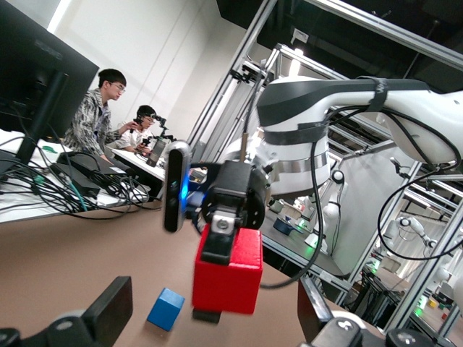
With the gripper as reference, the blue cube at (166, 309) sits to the left.
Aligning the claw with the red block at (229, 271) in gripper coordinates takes 1 cm right and 2 cm down.
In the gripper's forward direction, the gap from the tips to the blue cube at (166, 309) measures 33 cm.
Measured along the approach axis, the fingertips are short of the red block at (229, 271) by 7 cm.
